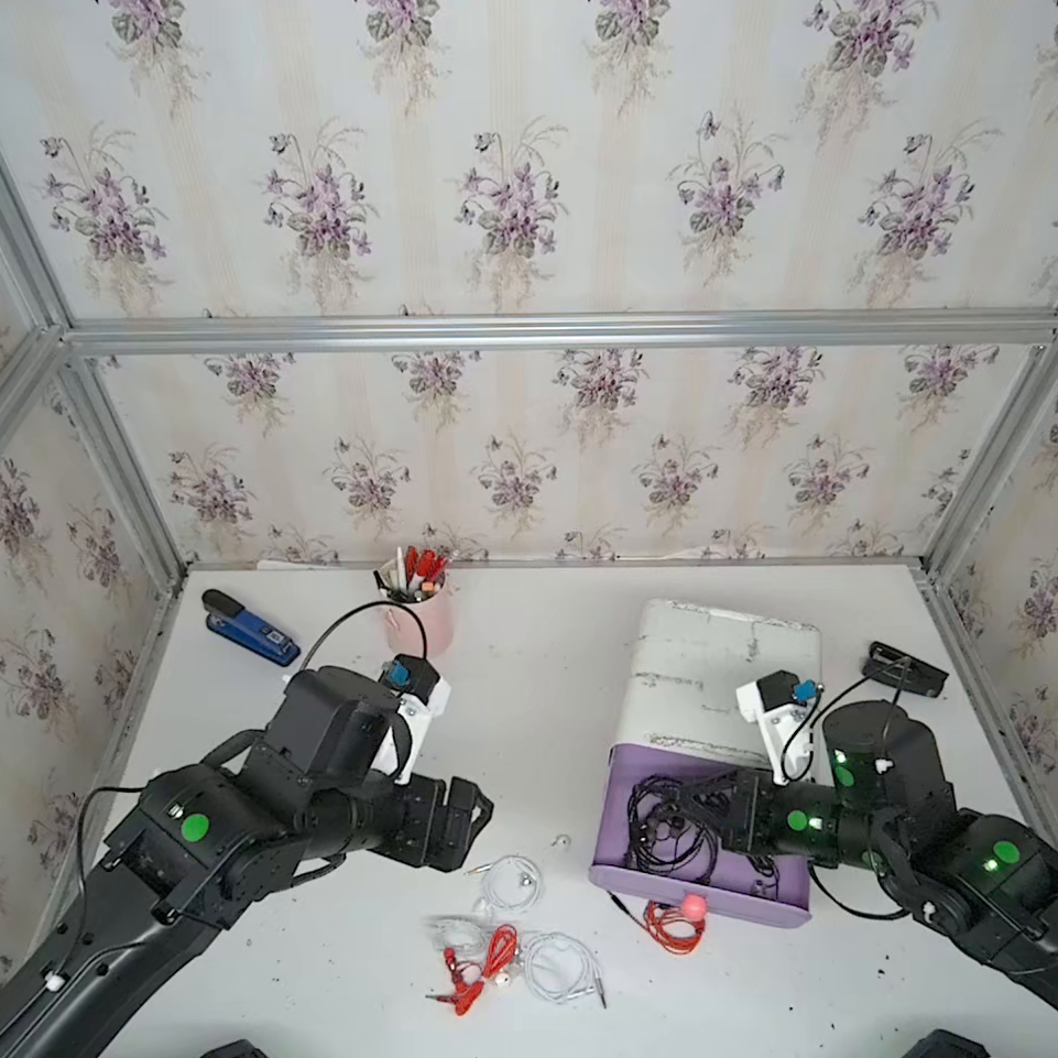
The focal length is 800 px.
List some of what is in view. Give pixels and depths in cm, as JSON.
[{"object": "purple top drawer", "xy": [646, 841], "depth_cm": 77.0}, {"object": "black wired earphones coiled", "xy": [764, 865], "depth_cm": 76.7}, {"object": "white wired earphones coiled", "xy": [558, 966], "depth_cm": 85.2}, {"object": "pink pen cup", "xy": [436, 612], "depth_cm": 105.1}, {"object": "red scissors in cup", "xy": [426, 565], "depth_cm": 106.2}, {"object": "red wired earphones coiled", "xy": [679, 928], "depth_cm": 88.1}]
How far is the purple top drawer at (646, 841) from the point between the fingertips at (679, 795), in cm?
7.9
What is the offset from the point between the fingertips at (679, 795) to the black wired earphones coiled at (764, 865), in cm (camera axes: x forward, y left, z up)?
5.0, -9.0, -7.7
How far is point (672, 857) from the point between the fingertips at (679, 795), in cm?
5.5
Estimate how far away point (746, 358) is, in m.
1.032
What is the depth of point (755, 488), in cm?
118.7
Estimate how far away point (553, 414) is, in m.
1.088
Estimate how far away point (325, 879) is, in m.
0.570
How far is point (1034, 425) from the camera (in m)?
1.052
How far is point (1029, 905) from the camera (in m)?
0.487
